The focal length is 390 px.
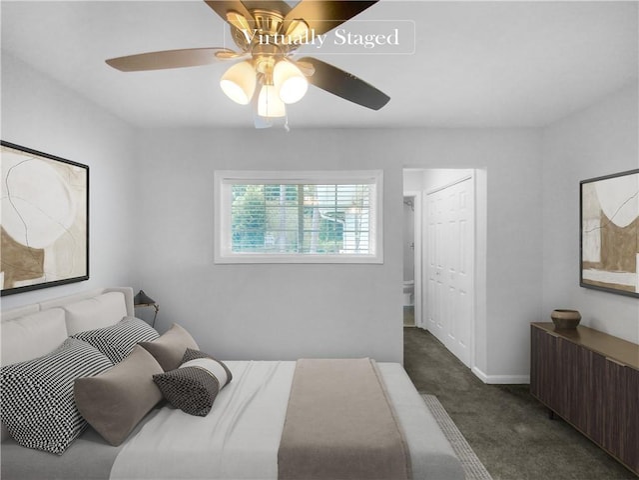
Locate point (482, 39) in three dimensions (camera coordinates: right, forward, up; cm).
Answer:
(92, 219, 113)

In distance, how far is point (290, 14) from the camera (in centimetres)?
135

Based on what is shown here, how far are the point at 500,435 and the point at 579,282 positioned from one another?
1520 mm

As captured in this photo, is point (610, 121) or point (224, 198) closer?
point (610, 121)

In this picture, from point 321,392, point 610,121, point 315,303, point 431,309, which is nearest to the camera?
point 321,392

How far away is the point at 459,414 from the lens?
3.27 m

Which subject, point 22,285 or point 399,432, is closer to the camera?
point 399,432

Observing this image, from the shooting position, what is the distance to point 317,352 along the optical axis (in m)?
3.95

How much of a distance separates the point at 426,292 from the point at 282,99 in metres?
4.96

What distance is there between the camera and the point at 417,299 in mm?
6258

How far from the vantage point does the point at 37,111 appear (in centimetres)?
258

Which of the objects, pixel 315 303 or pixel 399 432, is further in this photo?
pixel 315 303

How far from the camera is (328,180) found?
13.1 feet

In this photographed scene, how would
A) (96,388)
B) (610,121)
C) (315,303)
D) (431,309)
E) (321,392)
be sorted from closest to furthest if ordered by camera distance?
(96,388) < (321,392) < (610,121) < (315,303) < (431,309)

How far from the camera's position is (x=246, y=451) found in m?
1.78

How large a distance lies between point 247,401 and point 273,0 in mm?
2010

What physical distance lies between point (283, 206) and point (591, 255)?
282cm

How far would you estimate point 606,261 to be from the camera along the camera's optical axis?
307 cm

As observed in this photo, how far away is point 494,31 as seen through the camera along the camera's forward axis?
2.10 metres

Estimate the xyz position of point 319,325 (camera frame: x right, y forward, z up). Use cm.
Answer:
(-1, 395, -87)

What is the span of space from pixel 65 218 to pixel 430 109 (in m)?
3.01

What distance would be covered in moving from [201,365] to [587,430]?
268cm

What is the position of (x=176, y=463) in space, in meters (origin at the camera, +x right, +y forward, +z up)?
(-0.64, 1.74, -1.00)
